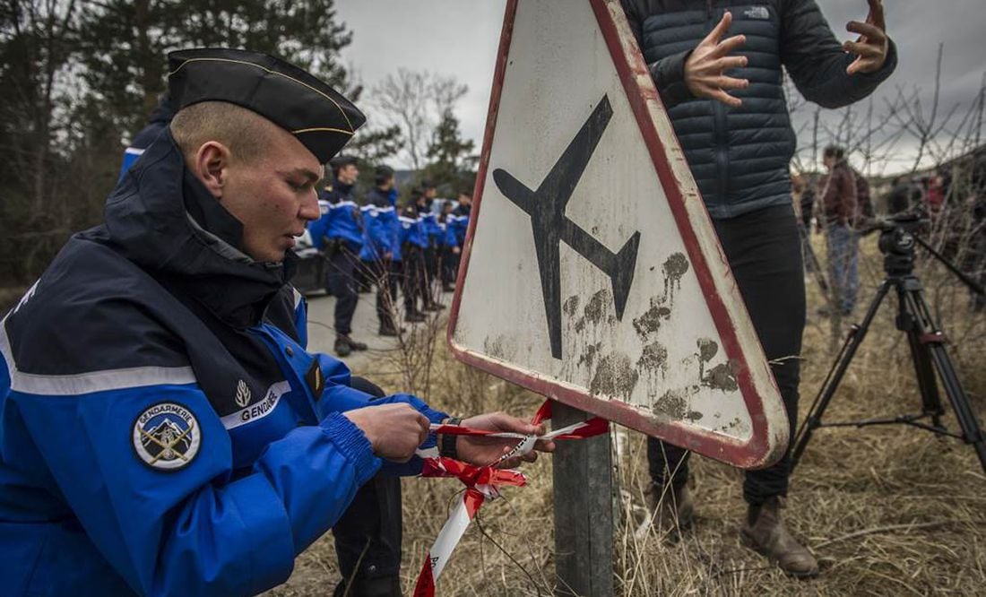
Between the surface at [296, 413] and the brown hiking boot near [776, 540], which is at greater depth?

The brown hiking boot near [776, 540]

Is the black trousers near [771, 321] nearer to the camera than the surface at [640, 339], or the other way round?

The surface at [640, 339]

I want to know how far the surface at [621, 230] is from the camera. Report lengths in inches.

49.7 inches

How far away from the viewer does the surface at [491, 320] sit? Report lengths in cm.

153.8 centimetres

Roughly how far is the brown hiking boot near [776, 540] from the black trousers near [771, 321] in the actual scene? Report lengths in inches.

21.1 inches

